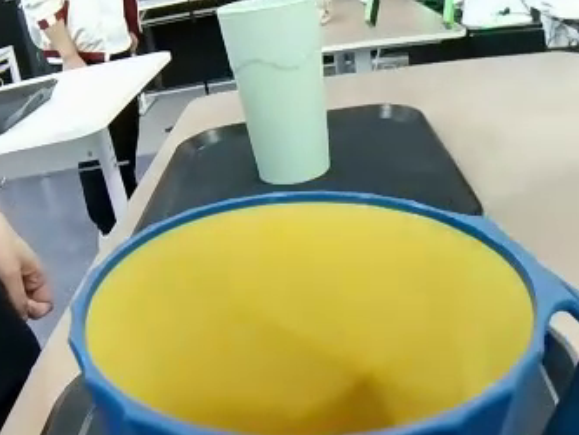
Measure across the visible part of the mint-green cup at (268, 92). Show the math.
Real size: about 7.1 cm
Edge pixels: (240, 100), (321, 79)
Size in pixels = sqrt((321 - 240)^2 + (100 - 79)^2) = 84 px
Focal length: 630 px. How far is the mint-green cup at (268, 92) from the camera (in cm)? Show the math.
Depth = focal length * real size / size in pixels = 630 * 7.1 / 84 = 53.2 cm
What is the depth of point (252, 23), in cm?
48.4
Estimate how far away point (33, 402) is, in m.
0.325
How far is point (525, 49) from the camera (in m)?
1.750
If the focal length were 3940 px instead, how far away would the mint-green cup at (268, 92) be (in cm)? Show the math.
Depth = focal length * real size / size in pixels = 3940 * 7.1 / 84 = 333.0 cm
